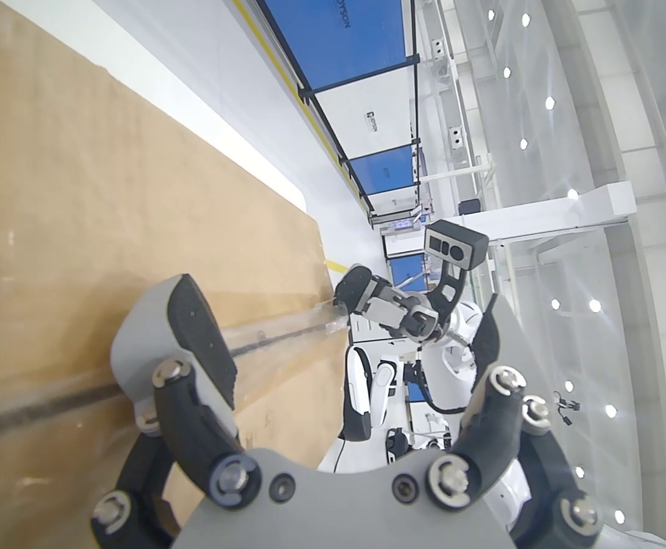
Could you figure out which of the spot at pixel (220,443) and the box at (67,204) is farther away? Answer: box at (67,204)
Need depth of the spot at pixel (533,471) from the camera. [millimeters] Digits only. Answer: 70
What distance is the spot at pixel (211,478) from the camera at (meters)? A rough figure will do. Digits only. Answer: 0.06
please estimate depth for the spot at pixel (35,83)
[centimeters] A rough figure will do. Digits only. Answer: 9
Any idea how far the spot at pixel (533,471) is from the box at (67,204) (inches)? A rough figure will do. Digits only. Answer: 6
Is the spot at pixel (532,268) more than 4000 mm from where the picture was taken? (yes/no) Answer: Yes.
